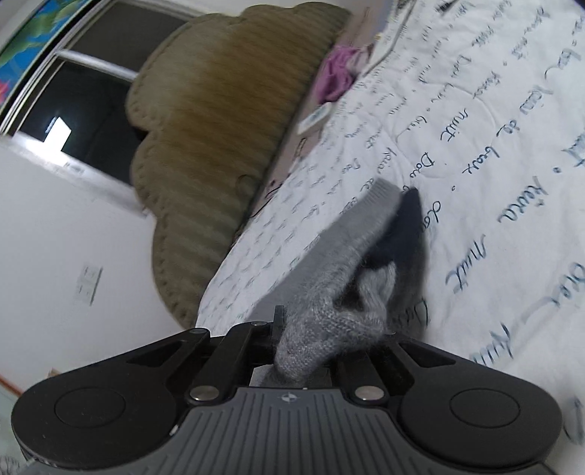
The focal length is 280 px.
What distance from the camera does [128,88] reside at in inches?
42.27

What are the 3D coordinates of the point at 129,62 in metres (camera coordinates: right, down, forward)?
(-0.818, -0.895, 1.031)

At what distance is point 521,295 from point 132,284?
121.3 centimetres

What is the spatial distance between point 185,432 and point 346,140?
0.48m

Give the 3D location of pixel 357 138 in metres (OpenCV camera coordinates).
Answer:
(0.106, -0.161, 0.426)

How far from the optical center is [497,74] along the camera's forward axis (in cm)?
19.5

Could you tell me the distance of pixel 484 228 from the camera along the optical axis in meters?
0.17

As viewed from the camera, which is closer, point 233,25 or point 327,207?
point 327,207

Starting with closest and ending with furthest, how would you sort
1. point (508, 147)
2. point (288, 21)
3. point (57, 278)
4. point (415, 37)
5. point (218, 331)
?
point (508, 147) → point (415, 37) → point (218, 331) → point (57, 278) → point (288, 21)

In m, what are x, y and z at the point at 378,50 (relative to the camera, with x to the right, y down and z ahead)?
(0.192, -0.419, 0.500)

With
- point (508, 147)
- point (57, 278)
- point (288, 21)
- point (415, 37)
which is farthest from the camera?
point (288, 21)

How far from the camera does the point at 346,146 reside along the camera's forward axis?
0.45m

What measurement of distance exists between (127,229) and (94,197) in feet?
0.74

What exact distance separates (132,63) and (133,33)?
24.3cm

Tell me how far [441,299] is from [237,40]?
5.008 feet

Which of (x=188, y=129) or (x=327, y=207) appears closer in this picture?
(x=327, y=207)

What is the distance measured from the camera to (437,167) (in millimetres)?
247

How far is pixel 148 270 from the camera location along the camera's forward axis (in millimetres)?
1048

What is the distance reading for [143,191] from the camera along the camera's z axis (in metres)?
1.02

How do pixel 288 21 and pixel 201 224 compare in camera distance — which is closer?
pixel 201 224

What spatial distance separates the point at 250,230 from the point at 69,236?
0.86m

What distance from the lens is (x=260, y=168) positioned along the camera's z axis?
1.20 m

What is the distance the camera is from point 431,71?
11.99 inches
